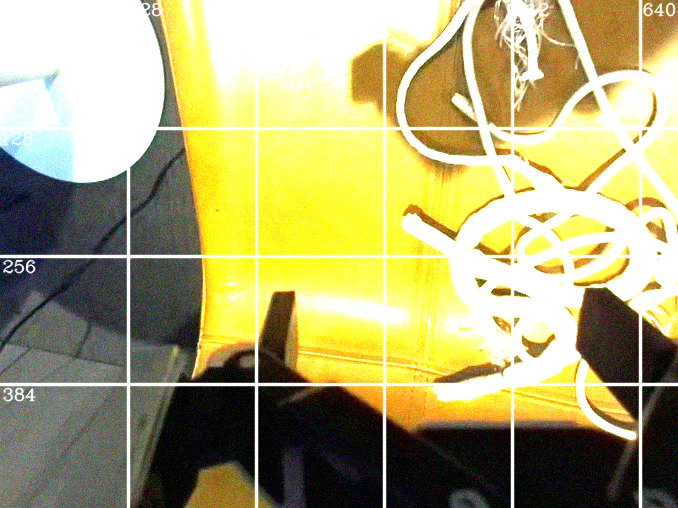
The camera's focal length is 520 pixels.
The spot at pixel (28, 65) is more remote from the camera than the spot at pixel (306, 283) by 69.3 cm.
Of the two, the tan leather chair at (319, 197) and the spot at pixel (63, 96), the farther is the spot at pixel (63, 96).
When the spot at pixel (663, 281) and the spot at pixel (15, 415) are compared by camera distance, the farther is the spot at pixel (15, 415).
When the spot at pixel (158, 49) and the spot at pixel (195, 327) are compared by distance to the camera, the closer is the spot at pixel (158, 49).
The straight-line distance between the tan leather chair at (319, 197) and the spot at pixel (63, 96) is 109.8 cm.
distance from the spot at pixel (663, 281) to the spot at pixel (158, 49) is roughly 110.3 cm
